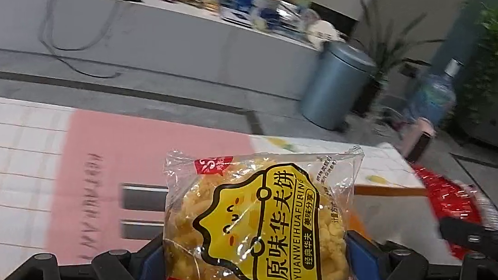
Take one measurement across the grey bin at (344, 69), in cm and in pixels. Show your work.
Real span ≈ 23.3 cm
Opposite edges: (313, 75), (357, 96)
Span in the image = √((357 − 313)² + (96 − 75)²) = 49 px
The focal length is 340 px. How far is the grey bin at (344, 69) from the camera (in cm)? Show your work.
Distance = focal length × real span / span in the image = 340 × 23.3 / 49 = 161.7 cm
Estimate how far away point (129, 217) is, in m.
0.339
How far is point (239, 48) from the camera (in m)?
1.479
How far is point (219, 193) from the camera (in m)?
0.130
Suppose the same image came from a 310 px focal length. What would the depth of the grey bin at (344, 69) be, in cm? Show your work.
Distance = focal length × real span / span in the image = 310 × 23.3 / 49 = 147.4 cm
